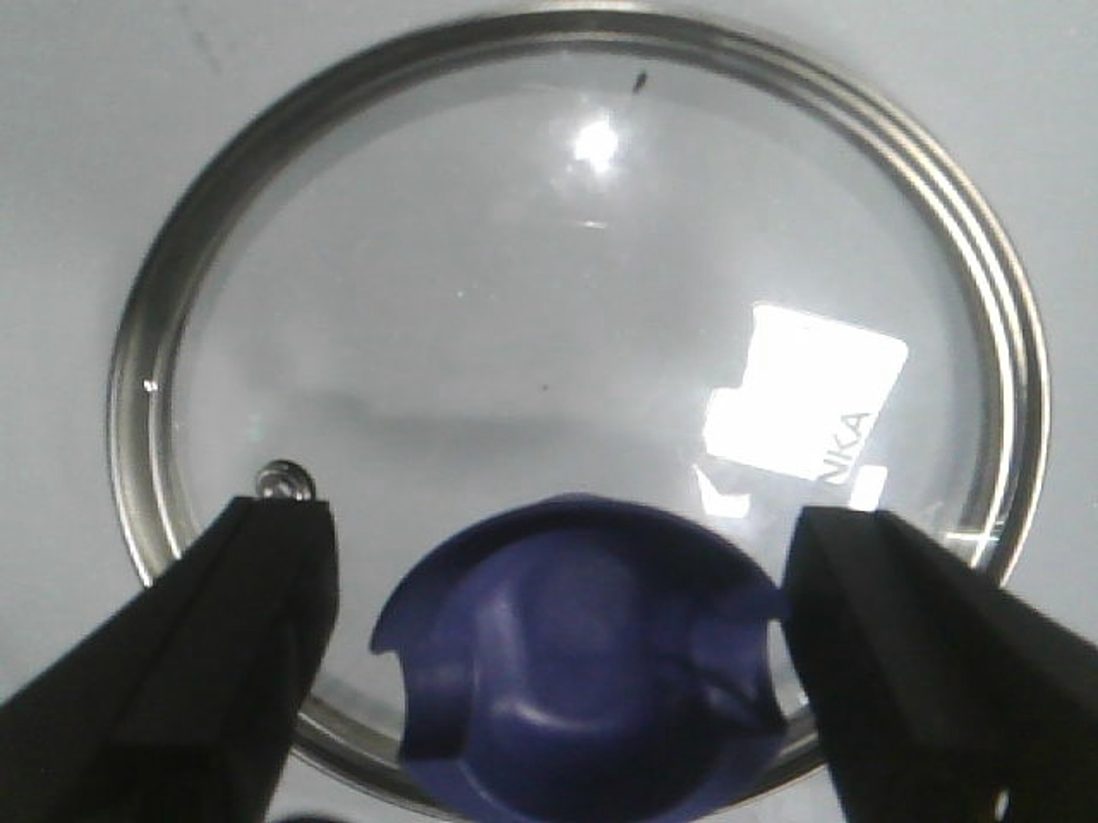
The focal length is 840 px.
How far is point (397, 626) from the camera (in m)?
0.11
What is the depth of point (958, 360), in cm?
15.7
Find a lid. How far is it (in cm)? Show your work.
Location: (723, 321)
Opposite edges: (127, 537), (976, 197)
Apparent size = sqrt((976 - 127)**2 + (537 - 197)**2) = 915 px
Actual size ~ 16.4 cm
Depth = focal length * actual size / apparent size = 840 * 16.4 / 915 = 15.1 cm
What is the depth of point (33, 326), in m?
0.15
